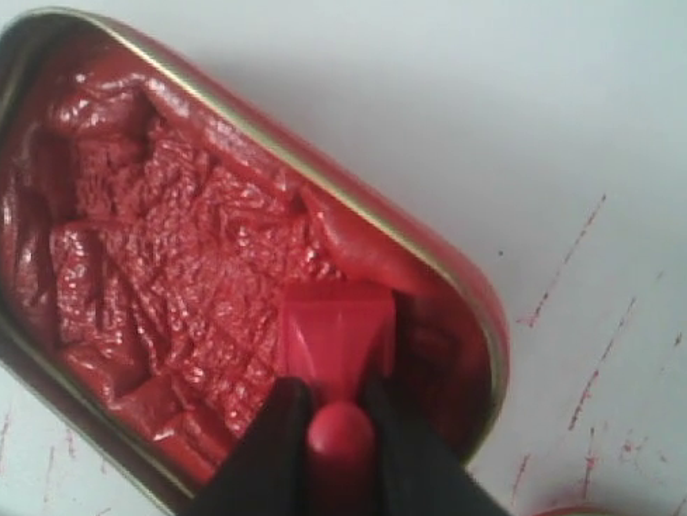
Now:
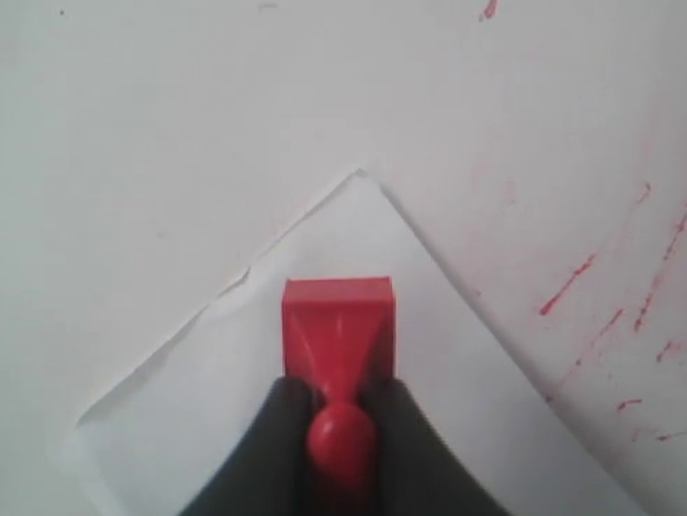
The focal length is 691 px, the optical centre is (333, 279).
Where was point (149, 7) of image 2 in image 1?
out of view
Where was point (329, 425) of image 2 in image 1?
moved
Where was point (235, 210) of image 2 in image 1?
out of view
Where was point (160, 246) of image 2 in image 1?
out of view
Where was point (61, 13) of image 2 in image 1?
out of view
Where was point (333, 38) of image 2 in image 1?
out of view
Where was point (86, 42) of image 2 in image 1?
out of view
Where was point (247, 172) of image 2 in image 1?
out of view
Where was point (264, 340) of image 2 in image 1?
out of view
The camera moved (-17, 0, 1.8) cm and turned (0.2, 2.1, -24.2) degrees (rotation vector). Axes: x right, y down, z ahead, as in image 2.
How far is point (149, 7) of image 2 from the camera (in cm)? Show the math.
Match in image 1: out of view, so can't triangulate
Estimated depth ≈ 17.3 cm
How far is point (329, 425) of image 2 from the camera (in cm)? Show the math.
Match in image 1: it moved, so can't triangulate
Estimated depth ≈ 10.3 cm
